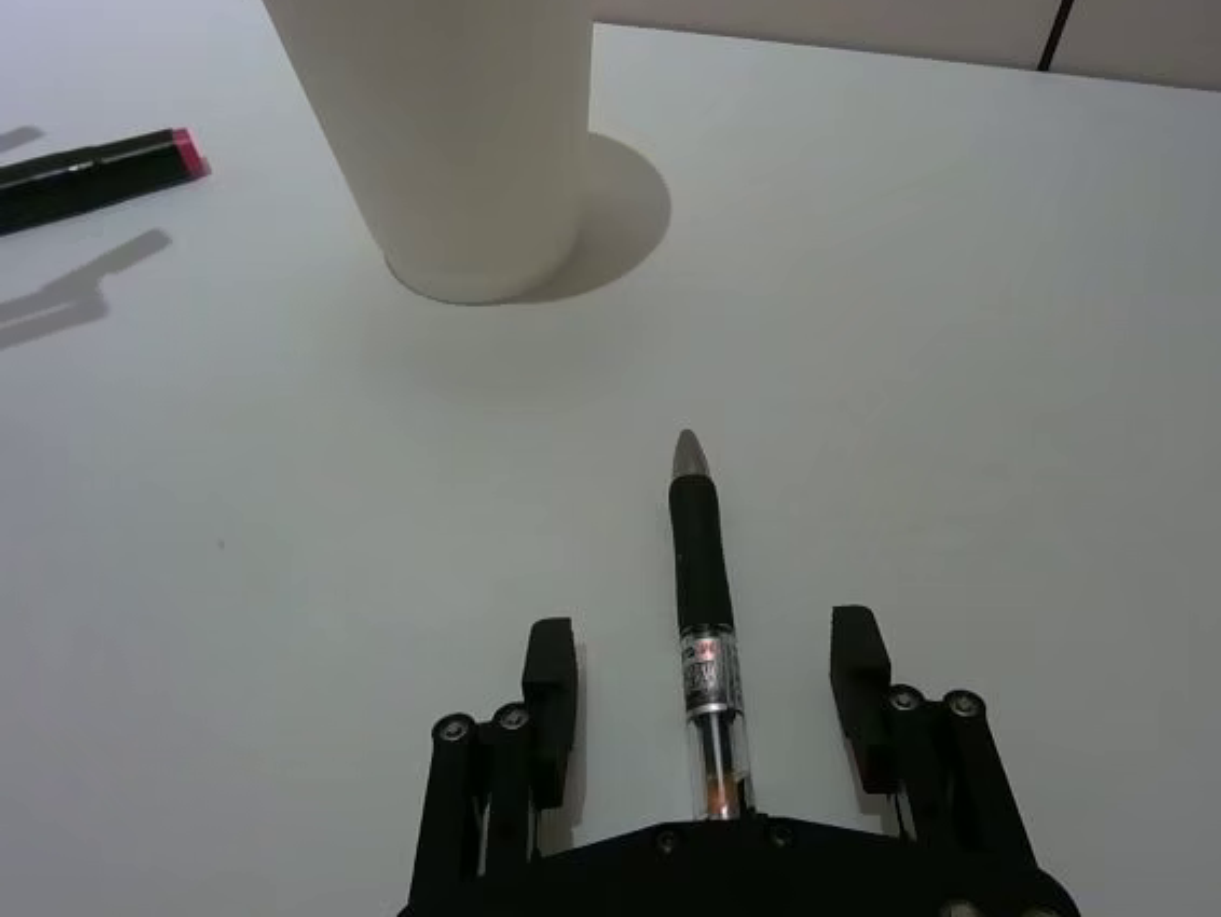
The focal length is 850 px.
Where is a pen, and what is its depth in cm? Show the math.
Location: (46, 188)
Edge pixels: (89, 147), (105, 205)
Size in pixels = √((105 − 89)² + (205 − 147)²) = 60 px
Real size ≈ 1.8 cm
Distance from the camera = focal length × real size / size in pixels = 850 × 1.8 / 60 = 25.5 cm
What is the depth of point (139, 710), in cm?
17.2
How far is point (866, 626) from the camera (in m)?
0.165
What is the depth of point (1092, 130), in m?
0.329
